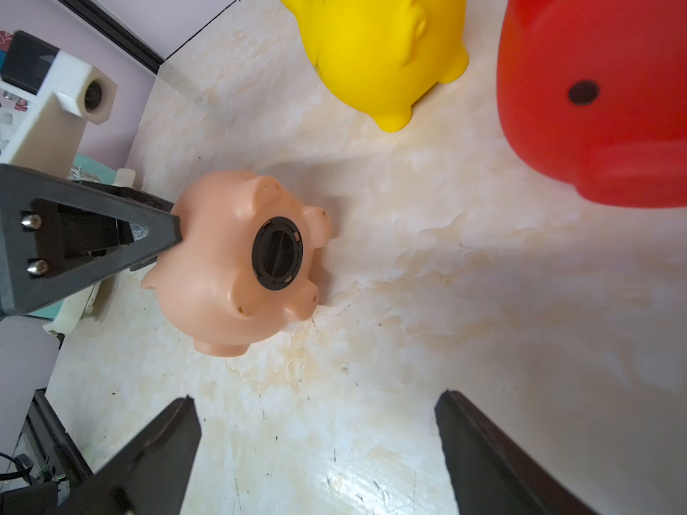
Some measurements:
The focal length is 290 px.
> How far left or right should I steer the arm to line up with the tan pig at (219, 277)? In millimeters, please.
left 56
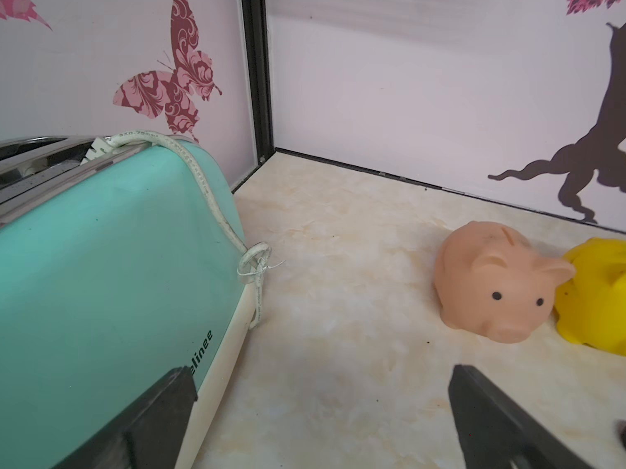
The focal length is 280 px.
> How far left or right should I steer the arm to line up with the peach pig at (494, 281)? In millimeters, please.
right 159
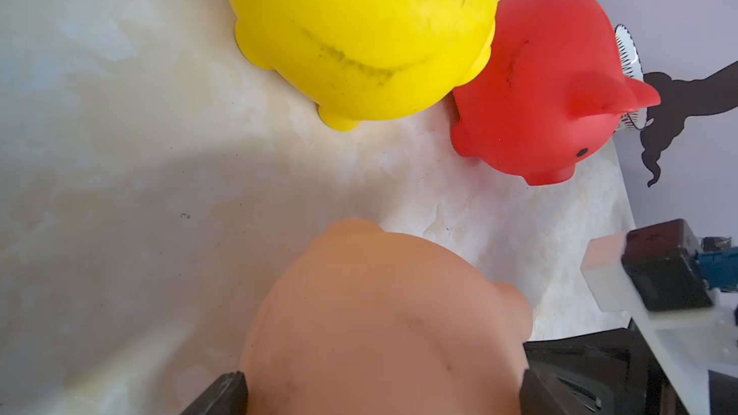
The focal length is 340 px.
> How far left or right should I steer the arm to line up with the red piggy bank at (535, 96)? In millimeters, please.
right 92
